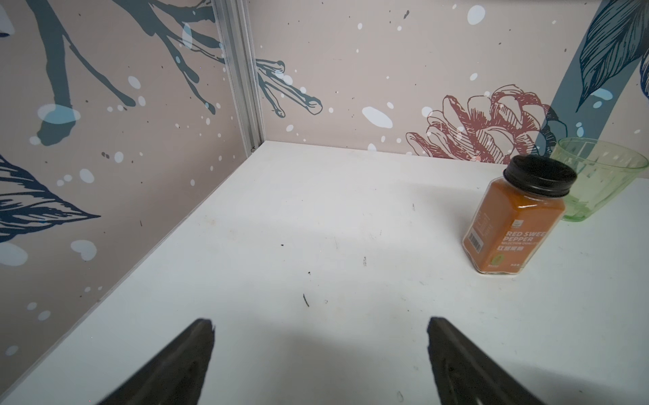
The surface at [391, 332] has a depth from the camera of 19.2 centimetres.
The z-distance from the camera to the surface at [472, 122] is 42.4 centimetres.
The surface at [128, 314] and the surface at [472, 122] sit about 55.9 centimetres from each other.
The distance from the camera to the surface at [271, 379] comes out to 16.9 centimetres.
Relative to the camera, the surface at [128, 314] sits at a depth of 21.0 centimetres.
